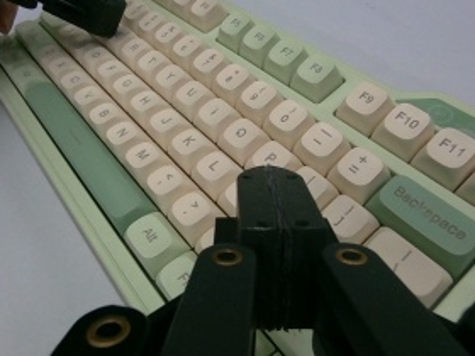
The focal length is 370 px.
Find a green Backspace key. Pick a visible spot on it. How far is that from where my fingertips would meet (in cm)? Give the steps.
Where the fingertips would meet: at (262, 194), depth ≈ 11.2 cm
Green Backspace key: at (426, 212), depth ≈ 12.2 cm
Ahead = object depth − fingertip depth = 12.2 − 11.2 = 1.0 cm
Right of the fingertips ≈ 5.5 cm
Down from the fingertips ≈ 0.7 cm
Total distance = √(ahead² + right² + down²) = √(1.0² + 5.5² + 0.7²) = 5.6 cm
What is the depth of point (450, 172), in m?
0.129
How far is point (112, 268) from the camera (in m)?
0.141
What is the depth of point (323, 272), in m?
0.067
